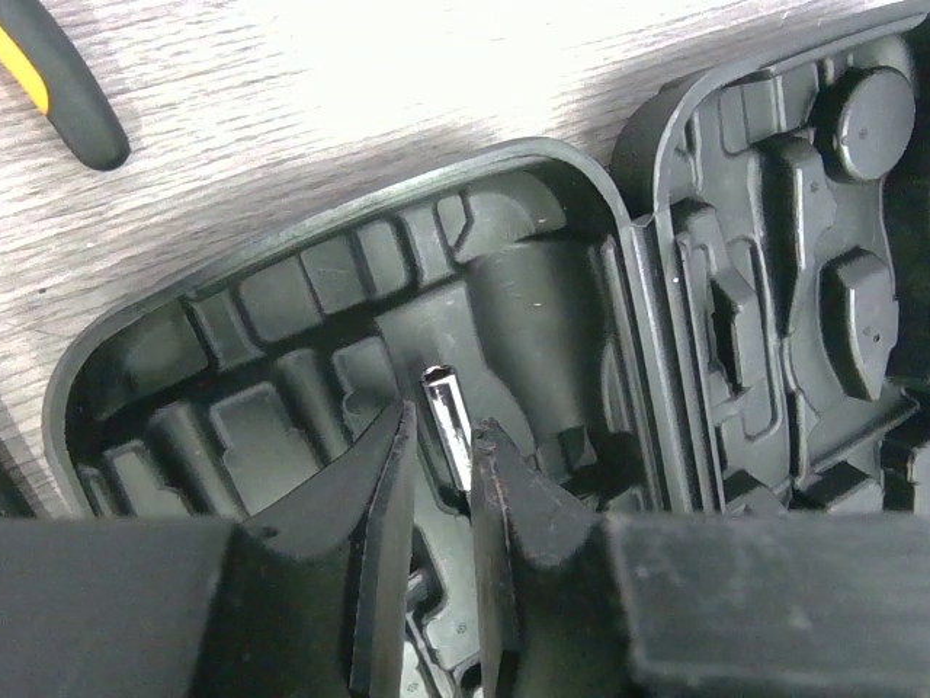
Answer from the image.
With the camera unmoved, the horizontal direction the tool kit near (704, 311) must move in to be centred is left.
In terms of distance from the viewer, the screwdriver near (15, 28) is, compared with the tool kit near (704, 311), closer.
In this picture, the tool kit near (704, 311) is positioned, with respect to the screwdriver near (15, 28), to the right.
